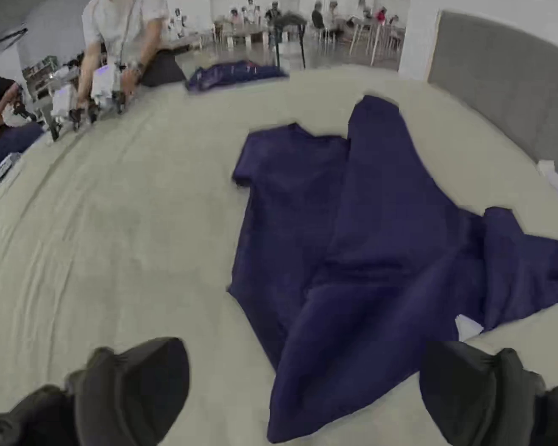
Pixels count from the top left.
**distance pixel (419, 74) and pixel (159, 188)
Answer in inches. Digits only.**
55.9

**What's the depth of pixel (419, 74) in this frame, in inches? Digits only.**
41.0

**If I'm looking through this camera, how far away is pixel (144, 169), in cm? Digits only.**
40.1

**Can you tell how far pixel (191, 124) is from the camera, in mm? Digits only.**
516

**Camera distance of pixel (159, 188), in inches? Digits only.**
14.1

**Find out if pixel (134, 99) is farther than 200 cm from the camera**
no

